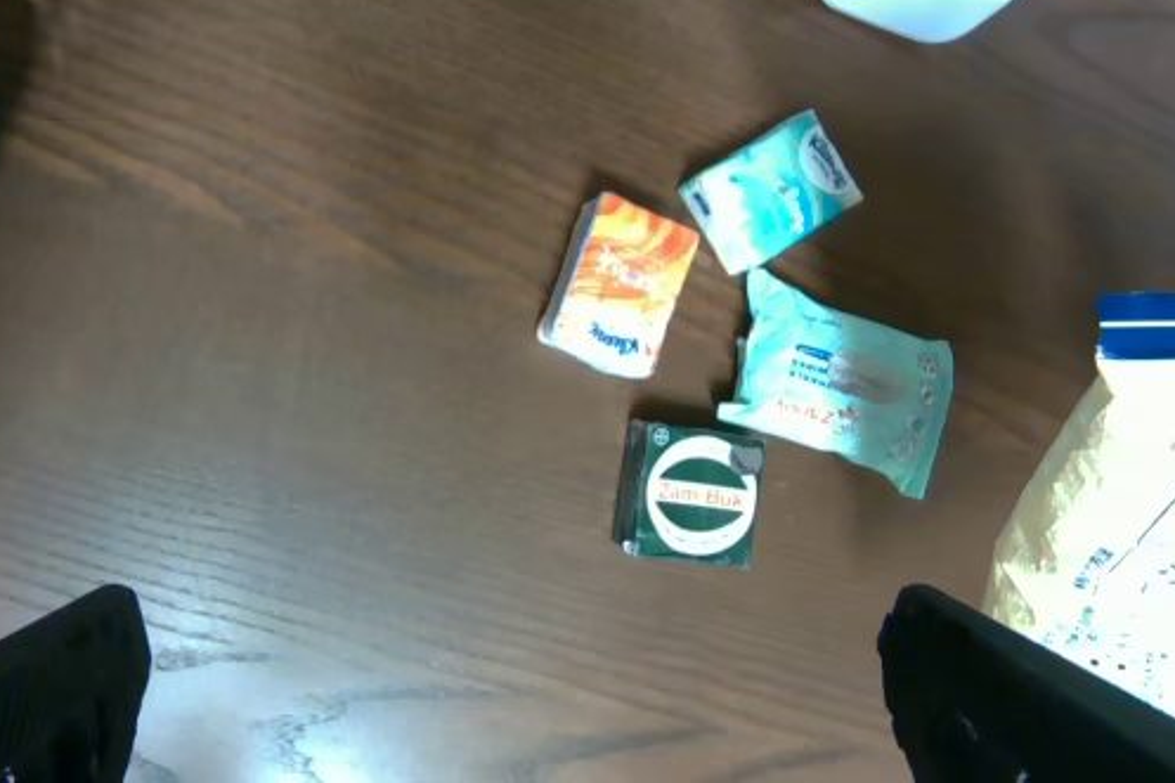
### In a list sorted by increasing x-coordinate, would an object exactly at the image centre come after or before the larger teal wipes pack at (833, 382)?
before

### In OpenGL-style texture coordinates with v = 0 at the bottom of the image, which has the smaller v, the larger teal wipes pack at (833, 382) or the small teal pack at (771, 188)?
the larger teal wipes pack

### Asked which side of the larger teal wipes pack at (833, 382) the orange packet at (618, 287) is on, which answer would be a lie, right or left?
right

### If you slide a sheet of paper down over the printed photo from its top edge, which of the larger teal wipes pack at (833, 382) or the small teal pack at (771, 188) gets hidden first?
the small teal pack

